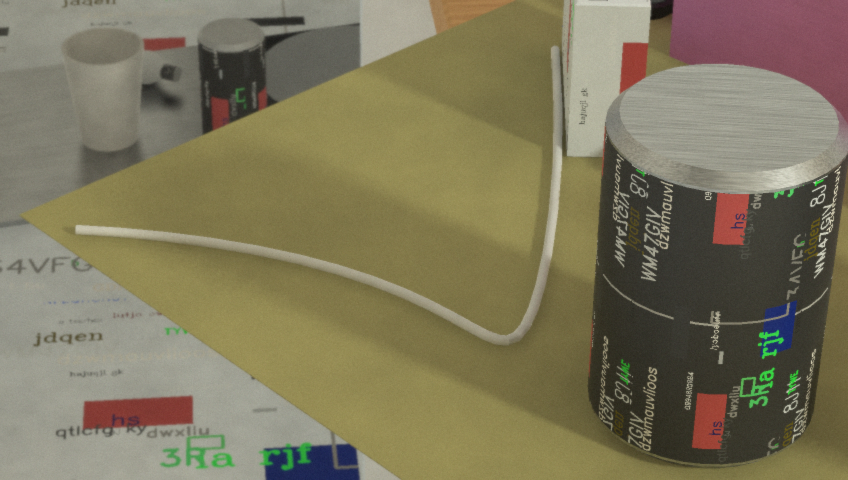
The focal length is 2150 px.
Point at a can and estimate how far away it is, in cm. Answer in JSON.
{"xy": [714, 262], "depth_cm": 63.4}
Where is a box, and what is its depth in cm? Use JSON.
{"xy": [600, 64], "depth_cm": 81.9}
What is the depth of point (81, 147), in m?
2.160
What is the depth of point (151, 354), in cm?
187.7
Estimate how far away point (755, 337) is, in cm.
65.0
